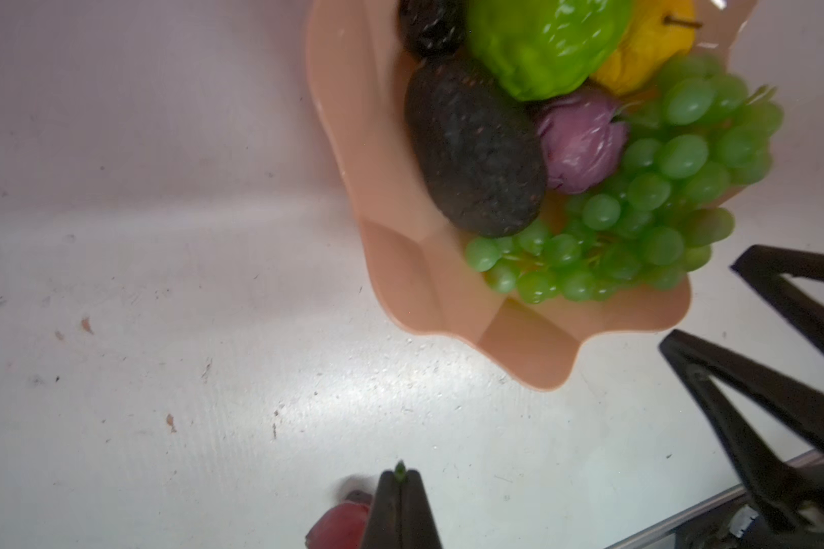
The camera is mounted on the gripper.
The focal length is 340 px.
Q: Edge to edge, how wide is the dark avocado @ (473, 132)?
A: roughly 5.5 cm
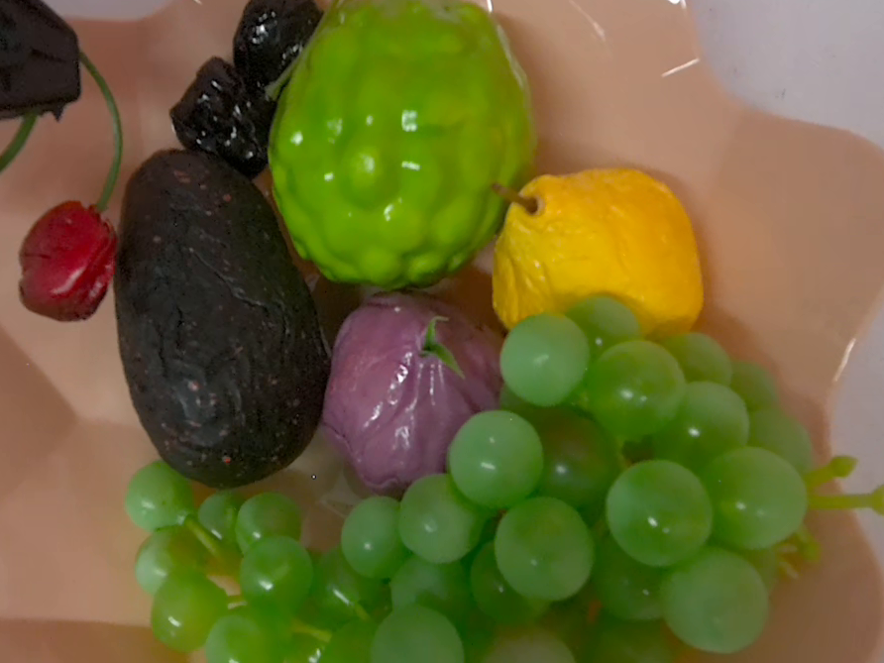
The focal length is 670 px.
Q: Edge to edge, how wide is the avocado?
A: roughly 5.0 cm
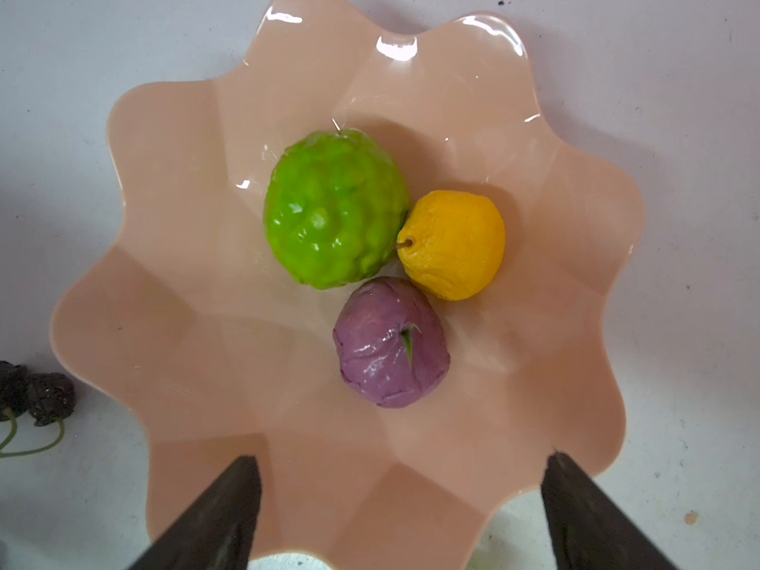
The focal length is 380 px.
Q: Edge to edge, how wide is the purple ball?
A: roughly 4.9 cm
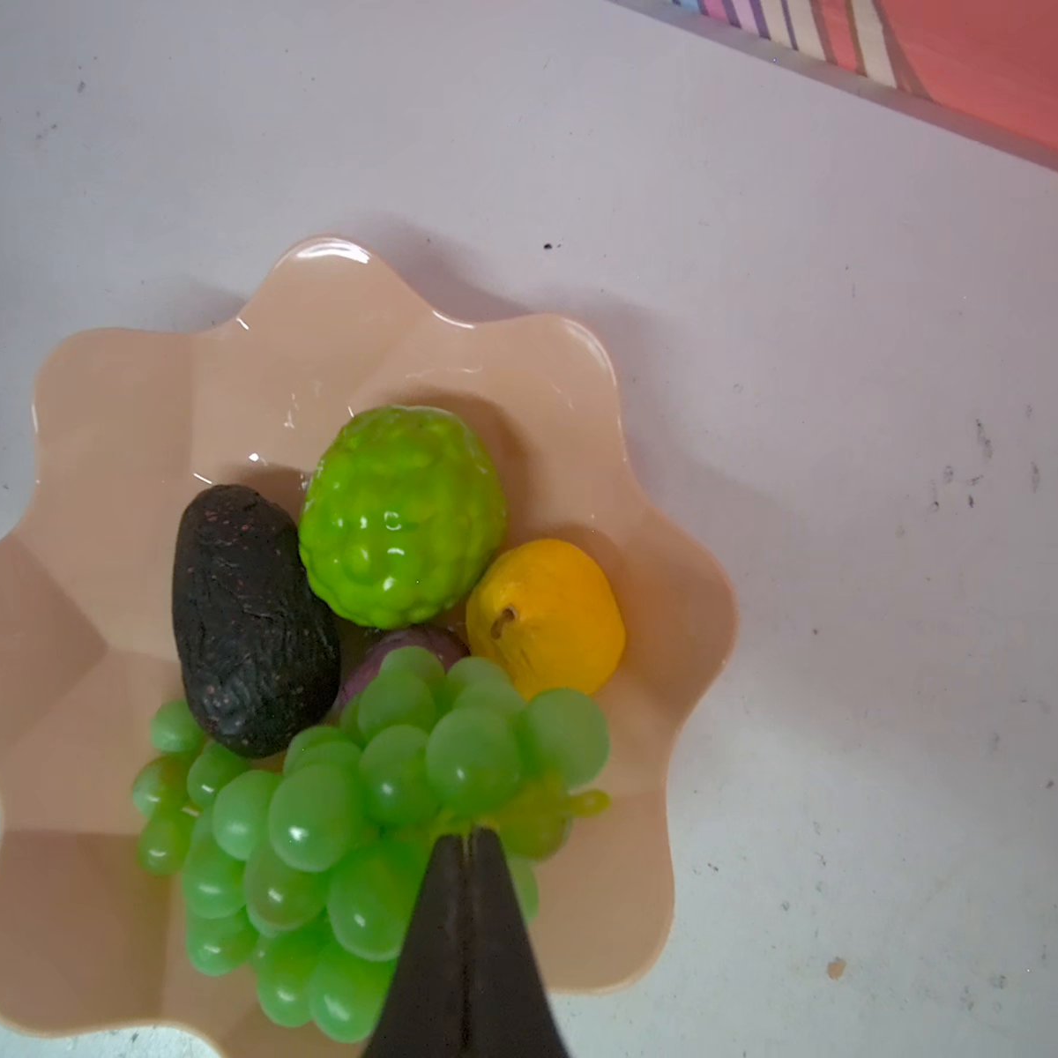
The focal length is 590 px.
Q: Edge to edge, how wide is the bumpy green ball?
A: roughly 6.1 cm
